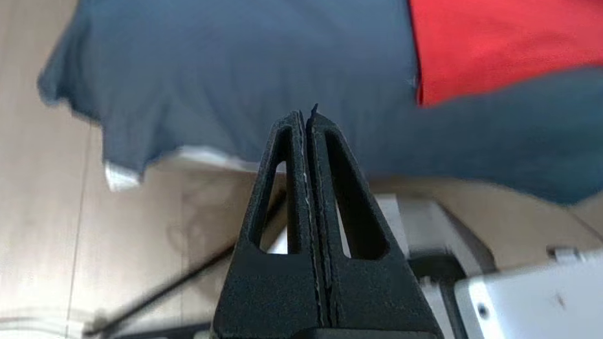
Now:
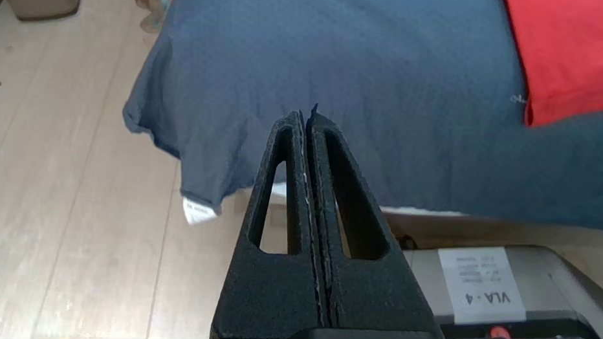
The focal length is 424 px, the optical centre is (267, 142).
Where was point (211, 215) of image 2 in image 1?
[135, 185]
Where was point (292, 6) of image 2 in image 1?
out of view
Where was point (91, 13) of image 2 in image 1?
out of view
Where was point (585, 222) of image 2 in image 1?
[459, 175]
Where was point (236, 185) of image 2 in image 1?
[159, 155]
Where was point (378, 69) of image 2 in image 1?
[295, 53]
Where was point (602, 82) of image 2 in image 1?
[478, 70]
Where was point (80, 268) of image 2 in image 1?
out of view
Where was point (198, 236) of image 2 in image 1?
[117, 192]
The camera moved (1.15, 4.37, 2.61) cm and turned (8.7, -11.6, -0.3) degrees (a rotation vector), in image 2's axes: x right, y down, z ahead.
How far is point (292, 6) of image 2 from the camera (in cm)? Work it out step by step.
Match in image 1: out of view, so can't triangulate
Depth ≈ 39.0 cm
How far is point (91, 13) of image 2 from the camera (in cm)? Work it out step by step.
Match in image 1: out of view, so can't triangulate
Depth ≈ 116.3 cm
